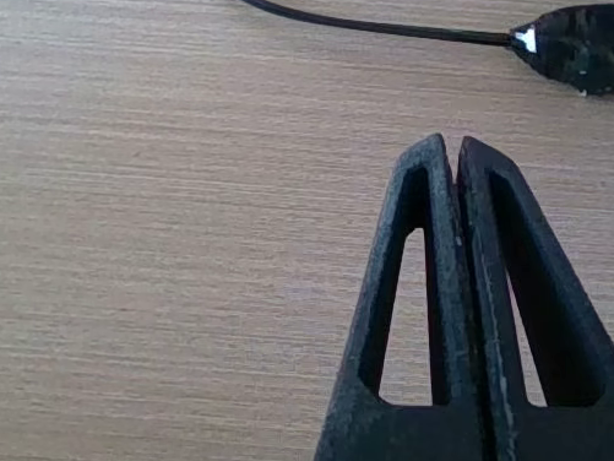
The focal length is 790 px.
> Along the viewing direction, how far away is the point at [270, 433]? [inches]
approx. 9in
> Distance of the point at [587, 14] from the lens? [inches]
approx. 10in
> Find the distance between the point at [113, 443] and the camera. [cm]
approx. 22cm
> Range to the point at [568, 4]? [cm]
approx. 29cm
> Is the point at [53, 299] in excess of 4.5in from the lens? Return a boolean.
true
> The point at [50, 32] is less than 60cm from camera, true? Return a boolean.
true
